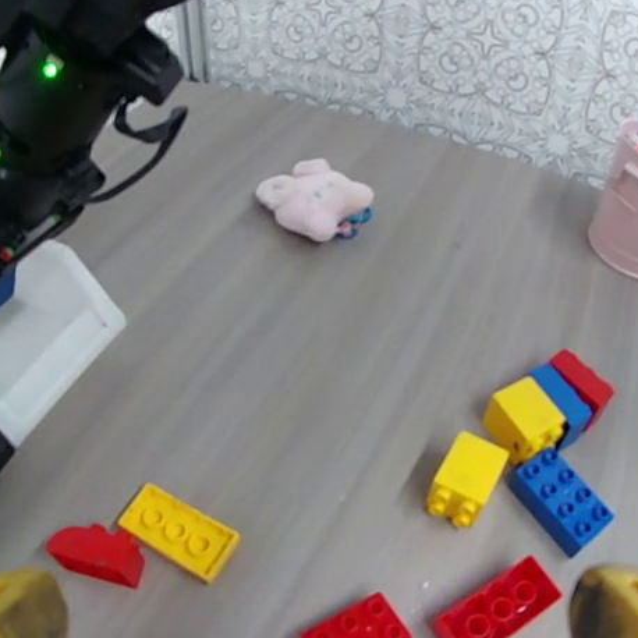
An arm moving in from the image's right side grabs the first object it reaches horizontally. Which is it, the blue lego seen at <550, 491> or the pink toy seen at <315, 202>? the blue lego
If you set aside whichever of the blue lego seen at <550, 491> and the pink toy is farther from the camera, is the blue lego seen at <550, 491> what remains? yes
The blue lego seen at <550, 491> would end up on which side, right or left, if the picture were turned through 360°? right
